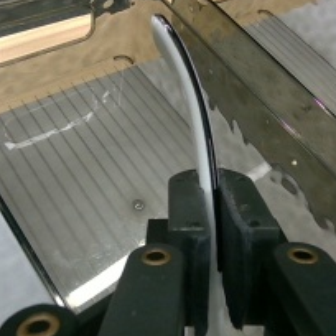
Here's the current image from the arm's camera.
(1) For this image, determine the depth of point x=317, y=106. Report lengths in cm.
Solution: Approximately 22.2 centimeters.
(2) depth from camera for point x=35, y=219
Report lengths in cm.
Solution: 22.5 centimeters from the camera.
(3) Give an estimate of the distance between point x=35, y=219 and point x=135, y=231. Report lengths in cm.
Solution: roughly 6.3 centimeters
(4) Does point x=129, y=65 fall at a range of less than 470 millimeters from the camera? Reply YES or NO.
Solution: YES
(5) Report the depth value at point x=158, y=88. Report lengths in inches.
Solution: I'd estimate 11.9 inches.
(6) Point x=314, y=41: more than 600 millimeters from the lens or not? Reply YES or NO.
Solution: NO
